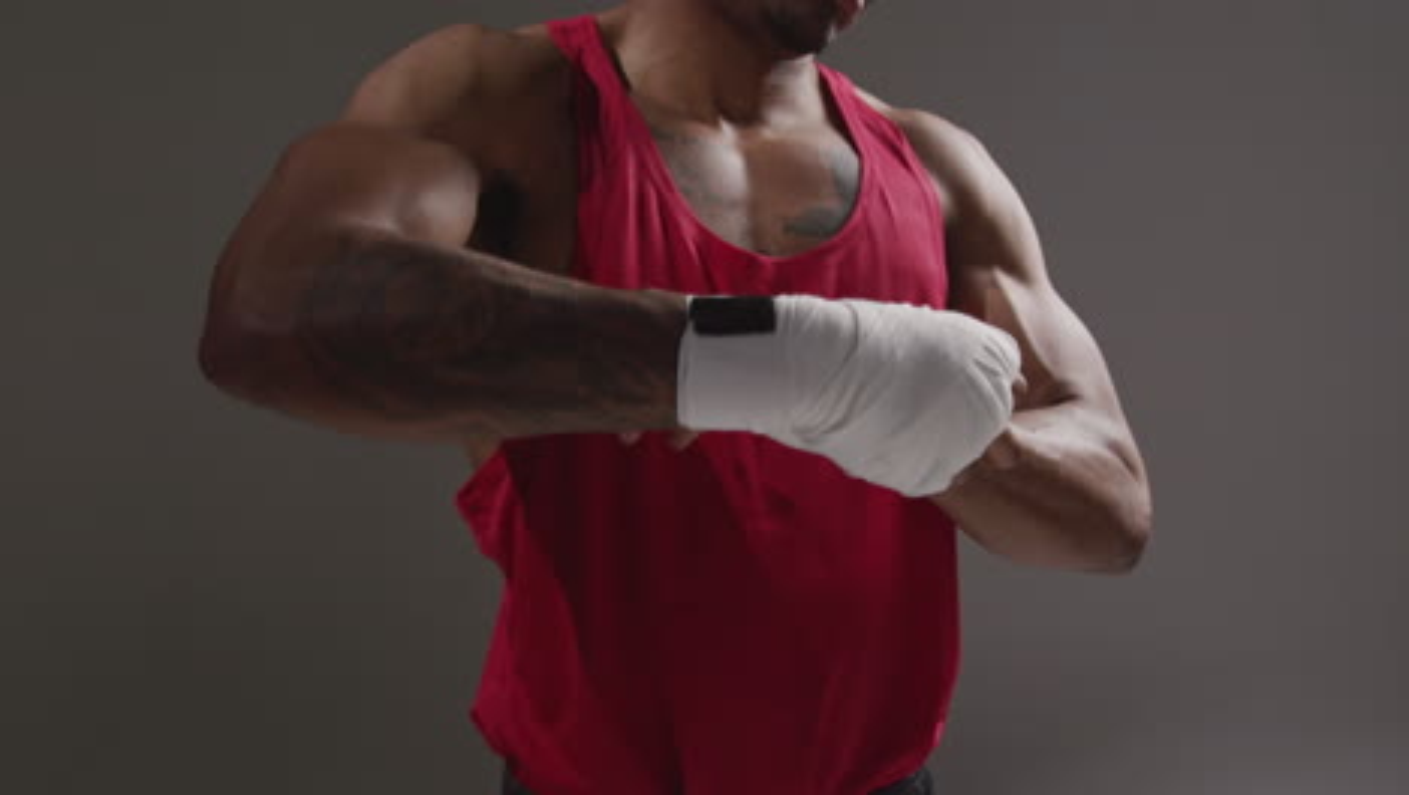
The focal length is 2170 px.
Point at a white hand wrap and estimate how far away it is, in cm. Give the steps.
Location: (859, 386)
Opposite edges: (678, 371), (1010, 399)
Apparent size = √((1010 − 678)² + (399 − 371)²) = 333 px
Real size ≈ 18.0 cm
Distance = focal length × real size ÷ apparent size = 2170 × 18.0 ÷ 333 = 117.3 cm
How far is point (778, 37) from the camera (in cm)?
142.8
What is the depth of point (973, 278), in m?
1.481
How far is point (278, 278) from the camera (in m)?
1.156
